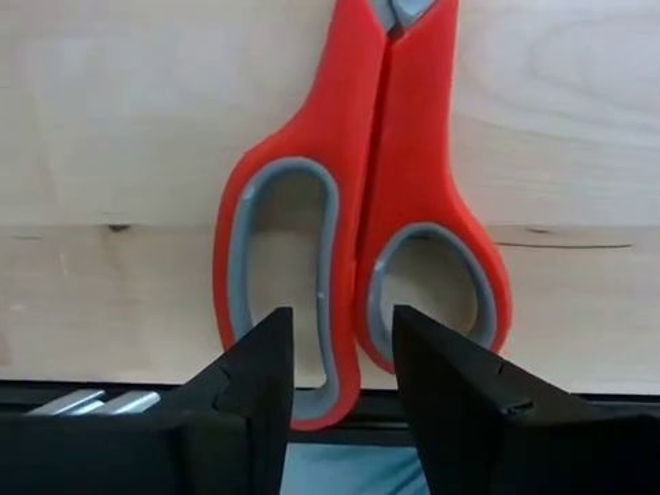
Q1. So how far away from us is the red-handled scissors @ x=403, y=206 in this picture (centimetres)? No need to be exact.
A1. Looks like 11 cm.

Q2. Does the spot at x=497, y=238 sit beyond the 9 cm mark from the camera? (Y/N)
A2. Y.

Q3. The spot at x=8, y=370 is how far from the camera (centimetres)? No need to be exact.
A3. That's 15 cm.

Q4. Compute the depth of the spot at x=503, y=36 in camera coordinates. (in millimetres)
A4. It's 101 mm away.

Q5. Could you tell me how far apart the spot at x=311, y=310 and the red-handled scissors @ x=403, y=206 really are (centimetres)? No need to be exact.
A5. Around 4 cm, point to point.

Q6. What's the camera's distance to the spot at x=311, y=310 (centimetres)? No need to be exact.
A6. Its depth is about 13 cm.

